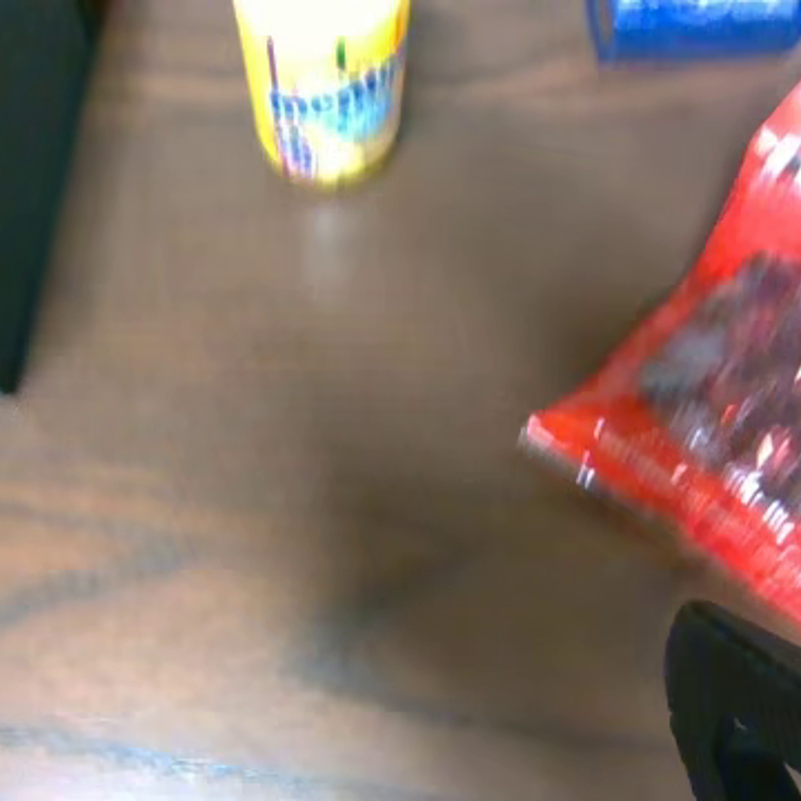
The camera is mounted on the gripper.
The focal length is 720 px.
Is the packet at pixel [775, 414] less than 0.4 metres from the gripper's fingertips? Yes
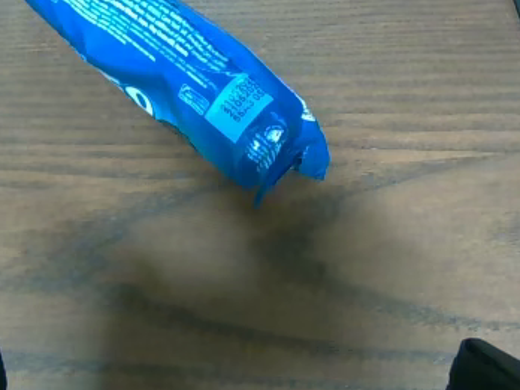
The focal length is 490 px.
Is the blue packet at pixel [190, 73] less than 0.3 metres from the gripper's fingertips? Yes
